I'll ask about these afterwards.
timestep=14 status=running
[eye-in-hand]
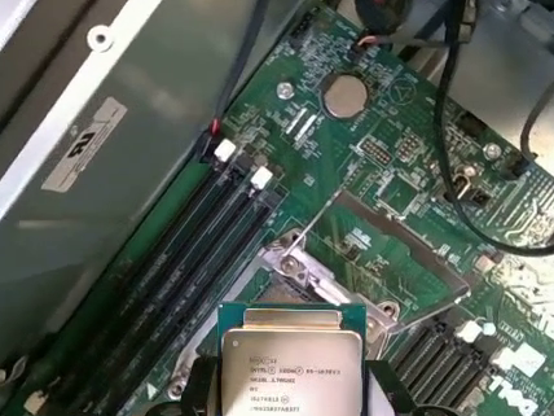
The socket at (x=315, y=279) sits 0.237 metres from the camera.
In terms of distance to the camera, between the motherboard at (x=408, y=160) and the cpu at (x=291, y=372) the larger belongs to the motherboard.
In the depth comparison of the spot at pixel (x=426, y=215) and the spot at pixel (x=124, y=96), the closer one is the spot at pixel (x=124, y=96).
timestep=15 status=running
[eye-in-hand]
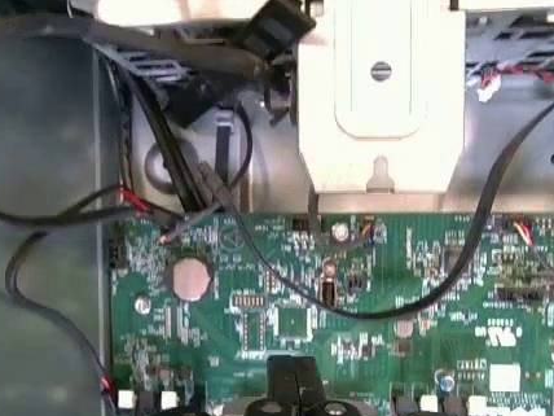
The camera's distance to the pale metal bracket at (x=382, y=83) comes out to 0.154 metres.
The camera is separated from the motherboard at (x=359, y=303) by 0.237 metres.
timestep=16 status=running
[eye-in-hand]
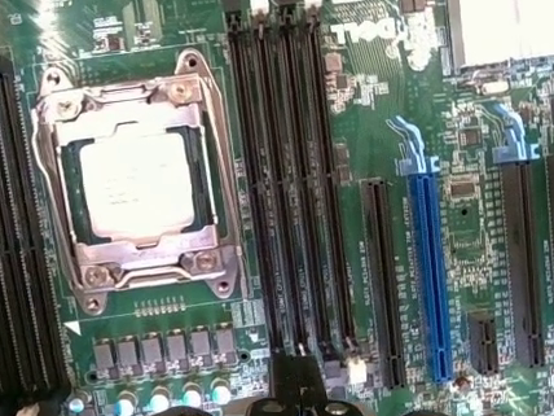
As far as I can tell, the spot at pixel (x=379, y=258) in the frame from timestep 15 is 0.236 metres from the camera.
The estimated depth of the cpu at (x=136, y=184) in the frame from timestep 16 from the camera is 0.203 metres.
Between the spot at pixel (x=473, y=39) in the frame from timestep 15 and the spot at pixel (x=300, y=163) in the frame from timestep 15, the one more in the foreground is the spot at pixel (x=473, y=39) in the frame from timestep 15.
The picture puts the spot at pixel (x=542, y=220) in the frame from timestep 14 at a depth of 0.244 metres.
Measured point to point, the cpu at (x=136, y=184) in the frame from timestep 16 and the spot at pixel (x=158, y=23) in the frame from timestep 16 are 0.066 metres apart.
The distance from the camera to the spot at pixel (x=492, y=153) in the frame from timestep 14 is 0.243 metres.
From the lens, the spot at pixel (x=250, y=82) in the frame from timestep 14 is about 0.247 metres away.
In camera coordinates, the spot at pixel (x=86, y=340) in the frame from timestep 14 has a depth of 0.245 metres.
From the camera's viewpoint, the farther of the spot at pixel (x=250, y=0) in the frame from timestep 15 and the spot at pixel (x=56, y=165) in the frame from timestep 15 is the spot at pixel (x=56, y=165) in the frame from timestep 15.
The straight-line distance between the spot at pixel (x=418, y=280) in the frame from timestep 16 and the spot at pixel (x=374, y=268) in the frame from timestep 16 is 0.022 metres.
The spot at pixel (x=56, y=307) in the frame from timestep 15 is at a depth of 0.196 metres.
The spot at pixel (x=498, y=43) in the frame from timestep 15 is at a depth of 0.189 metres.
